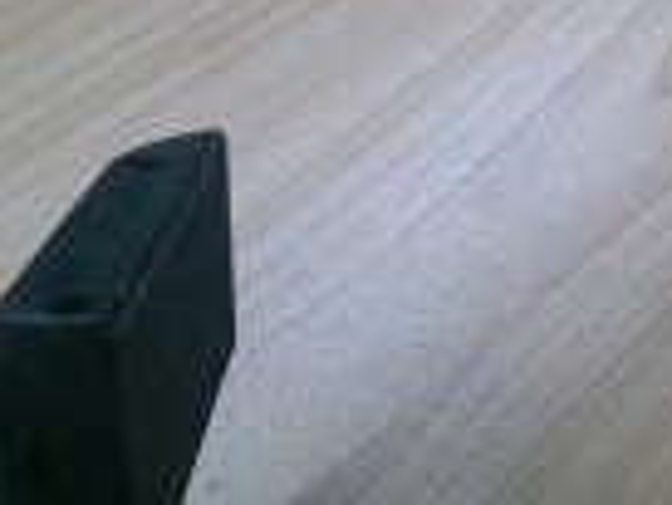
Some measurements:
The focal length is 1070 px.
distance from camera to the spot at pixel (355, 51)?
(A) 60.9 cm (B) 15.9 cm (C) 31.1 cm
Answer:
B
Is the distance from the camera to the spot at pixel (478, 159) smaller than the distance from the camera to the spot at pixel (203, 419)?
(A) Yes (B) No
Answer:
B
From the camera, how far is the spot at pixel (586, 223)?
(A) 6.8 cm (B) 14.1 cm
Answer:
B
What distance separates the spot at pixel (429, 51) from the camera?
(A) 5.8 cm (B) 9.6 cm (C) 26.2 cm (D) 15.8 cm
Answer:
D
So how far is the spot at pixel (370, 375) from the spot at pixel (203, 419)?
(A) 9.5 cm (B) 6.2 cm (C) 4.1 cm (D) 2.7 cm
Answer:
C
